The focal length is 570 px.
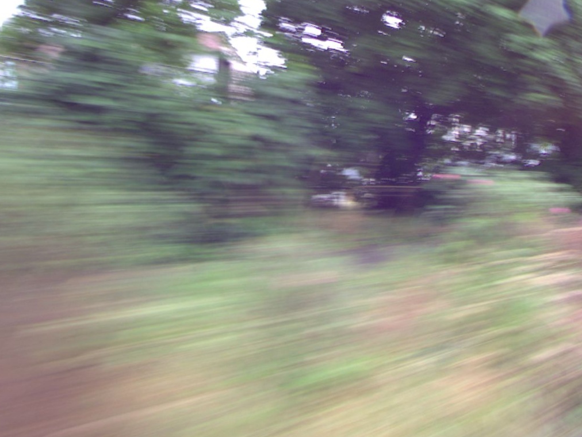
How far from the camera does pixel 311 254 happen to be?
7.00 meters

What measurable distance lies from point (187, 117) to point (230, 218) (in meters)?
1.26

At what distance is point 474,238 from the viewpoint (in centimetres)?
556

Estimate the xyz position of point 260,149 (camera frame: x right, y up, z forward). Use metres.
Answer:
(-0.37, 0.81, 6.91)

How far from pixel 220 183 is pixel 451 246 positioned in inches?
102

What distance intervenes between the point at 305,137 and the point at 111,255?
288 centimetres

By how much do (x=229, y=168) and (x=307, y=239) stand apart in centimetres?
175

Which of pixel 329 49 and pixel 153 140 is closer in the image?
pixel 153 140

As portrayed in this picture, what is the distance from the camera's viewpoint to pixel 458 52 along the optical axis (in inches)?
312

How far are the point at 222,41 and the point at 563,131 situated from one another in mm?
9484

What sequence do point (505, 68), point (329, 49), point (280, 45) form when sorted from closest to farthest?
point (505, 68), point (280, 45), point (329, 49)

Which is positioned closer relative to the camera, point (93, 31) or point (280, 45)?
point (93, 31)

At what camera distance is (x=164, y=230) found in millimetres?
6828

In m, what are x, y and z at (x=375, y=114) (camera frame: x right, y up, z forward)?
(1.21, 1.44, 8.11)

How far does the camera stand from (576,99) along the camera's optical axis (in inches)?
314

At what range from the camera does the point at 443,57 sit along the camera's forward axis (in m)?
7.99

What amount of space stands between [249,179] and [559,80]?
14.0 ft

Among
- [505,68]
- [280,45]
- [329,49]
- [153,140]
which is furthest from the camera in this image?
[329,49]

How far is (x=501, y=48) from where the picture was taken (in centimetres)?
737

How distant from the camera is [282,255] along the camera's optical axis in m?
7.01

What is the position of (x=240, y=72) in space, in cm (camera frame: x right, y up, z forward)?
(-64, 178, 713)

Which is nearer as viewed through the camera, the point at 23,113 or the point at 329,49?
the point at 23,113

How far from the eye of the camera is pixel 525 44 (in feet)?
23.2
